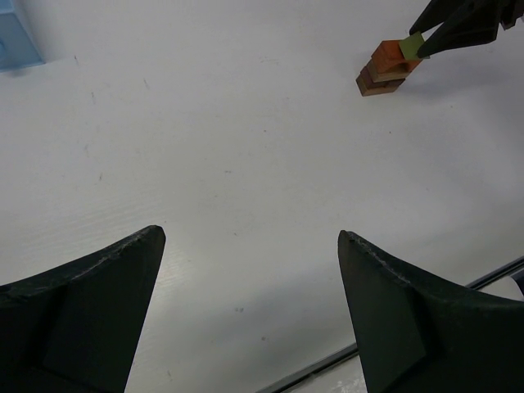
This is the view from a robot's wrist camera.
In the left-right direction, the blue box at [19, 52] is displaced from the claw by 26.6 centimeters to the left.
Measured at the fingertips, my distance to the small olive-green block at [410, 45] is 38.9 centimeters.
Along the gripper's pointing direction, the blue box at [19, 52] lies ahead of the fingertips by 26.6 centimeters.
